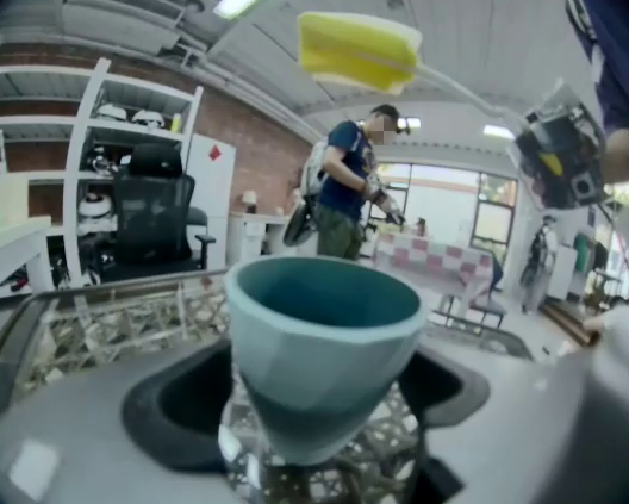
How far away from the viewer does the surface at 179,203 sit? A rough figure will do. Roughly 96 cm.
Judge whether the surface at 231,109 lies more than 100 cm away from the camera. Yes.
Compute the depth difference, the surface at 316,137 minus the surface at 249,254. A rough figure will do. Depth difference is 97 cm.
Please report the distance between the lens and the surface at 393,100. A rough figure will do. Depth: 196 cm.
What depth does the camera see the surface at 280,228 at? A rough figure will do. Its depth is about 299 cm.
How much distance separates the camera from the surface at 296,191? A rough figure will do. It's 338 cm away.
